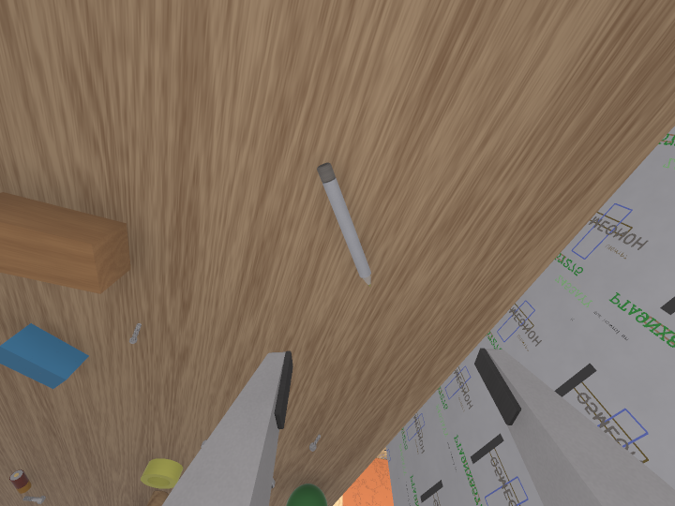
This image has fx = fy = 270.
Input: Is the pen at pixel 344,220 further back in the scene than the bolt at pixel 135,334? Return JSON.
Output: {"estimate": false}
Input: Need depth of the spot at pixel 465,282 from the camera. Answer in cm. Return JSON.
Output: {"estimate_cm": 23.1}
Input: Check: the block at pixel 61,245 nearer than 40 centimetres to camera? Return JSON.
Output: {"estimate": true}
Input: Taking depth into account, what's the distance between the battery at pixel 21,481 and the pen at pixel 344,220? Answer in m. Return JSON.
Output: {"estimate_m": 0.662}
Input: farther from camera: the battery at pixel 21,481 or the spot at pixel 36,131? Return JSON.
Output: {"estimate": "battery at pixel 21,481"}
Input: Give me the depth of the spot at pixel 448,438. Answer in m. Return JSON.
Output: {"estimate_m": 0.702}
